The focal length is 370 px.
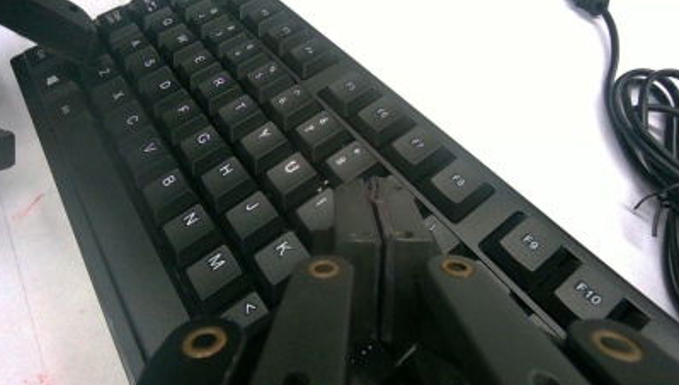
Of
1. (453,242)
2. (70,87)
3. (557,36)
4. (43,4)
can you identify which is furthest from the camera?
(557,36)

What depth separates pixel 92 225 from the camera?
12.8 centimetres

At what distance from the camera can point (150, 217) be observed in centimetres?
13.0

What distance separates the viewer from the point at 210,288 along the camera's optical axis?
0.360 feet

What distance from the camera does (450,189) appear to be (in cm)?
12.0

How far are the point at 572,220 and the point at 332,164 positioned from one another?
0.09 meters

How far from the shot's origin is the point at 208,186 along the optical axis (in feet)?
0.42

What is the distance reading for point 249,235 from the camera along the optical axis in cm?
11.7

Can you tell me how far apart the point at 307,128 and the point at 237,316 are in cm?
6.9

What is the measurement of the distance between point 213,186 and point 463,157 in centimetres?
8.7

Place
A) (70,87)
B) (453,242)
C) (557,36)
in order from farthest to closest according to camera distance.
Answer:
1. (557,36)
2. (70,87)
3. (453,242)

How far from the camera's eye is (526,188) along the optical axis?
145mm

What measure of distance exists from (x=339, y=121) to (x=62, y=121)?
117 mm

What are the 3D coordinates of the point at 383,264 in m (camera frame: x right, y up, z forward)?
(0.009, -0.015, 0.078)

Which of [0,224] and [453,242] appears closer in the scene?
[453,242]

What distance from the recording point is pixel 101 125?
0.505ft

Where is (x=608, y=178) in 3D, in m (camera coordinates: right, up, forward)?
(0.105, 0.006, 0.145)

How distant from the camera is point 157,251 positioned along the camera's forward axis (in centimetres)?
12.0

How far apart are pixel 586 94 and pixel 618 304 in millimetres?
108

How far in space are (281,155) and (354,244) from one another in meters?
0.07

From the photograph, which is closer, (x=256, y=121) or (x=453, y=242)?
(x=453, y=242)

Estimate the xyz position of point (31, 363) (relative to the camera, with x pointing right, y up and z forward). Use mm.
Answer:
(-102, -56, 121)

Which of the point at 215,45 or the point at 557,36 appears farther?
the point at 557,36
